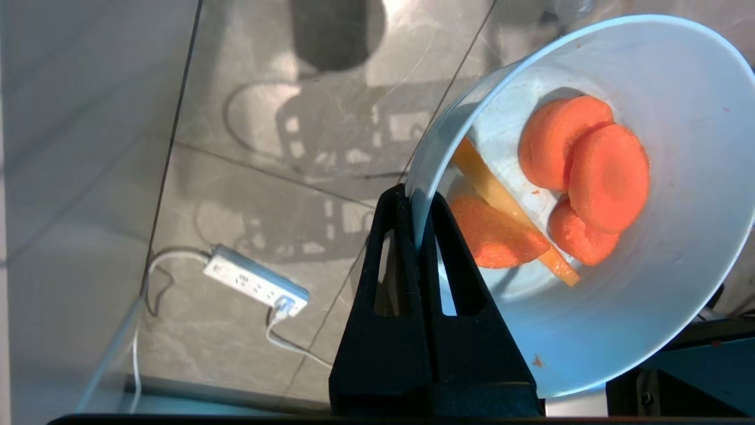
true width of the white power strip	6.2 centimetres
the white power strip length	20.4 centimetres
